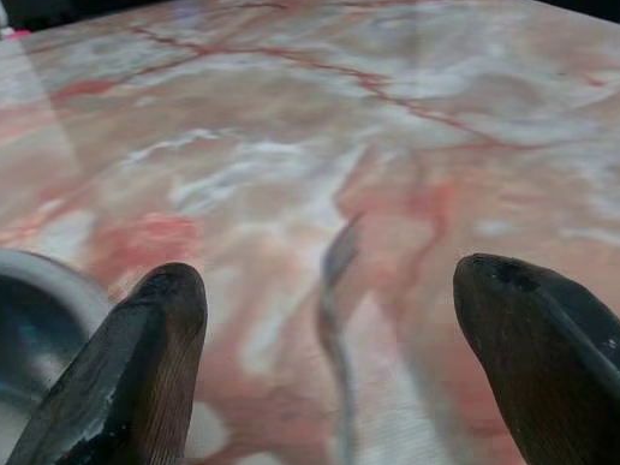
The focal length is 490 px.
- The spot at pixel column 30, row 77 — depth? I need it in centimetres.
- approx. 51.0 cm
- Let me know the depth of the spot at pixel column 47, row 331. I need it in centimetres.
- approx. 13.5 cm
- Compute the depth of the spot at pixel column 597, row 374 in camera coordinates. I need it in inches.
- approx. 2.5 in
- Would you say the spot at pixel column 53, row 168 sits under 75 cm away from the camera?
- yes
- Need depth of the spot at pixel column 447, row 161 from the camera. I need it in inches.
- approx. 9.9 in
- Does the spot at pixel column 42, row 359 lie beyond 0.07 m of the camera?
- yes
